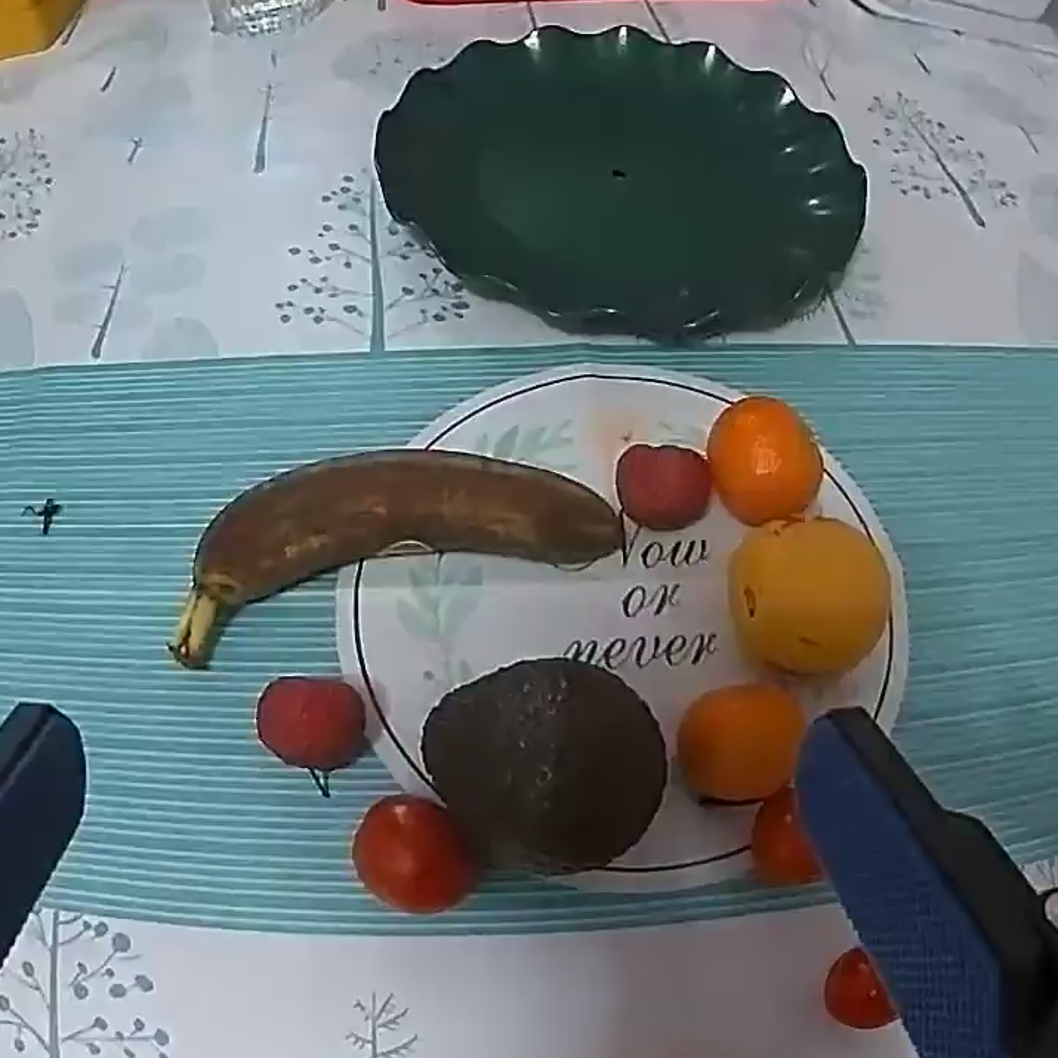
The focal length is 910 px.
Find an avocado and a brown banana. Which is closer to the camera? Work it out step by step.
Avocado: pixel (546, 755), depth ~ 23.0 cm
Brown banana: pixel (307, 521), depth ~ 29.9 cm
Compare the depths: 23.0 < 29.9
Answer: avocado
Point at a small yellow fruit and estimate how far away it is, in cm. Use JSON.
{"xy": [808, 582], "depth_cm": 25.8}
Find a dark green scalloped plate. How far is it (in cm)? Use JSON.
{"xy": [620, 181], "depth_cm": 43.0}
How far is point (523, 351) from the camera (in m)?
0.38
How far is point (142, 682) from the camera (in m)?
0.30
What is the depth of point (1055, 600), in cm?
29.3
